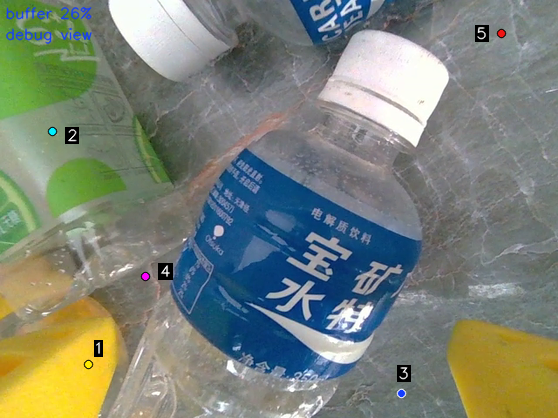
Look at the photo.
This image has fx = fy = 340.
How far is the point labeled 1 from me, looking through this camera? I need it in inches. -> 3.2
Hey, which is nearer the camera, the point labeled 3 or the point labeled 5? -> point labeled 5
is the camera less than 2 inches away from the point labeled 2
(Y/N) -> N.
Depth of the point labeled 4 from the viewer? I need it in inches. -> 6.4
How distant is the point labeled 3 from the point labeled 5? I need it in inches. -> 5.5
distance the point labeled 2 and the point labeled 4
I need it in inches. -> 3.3
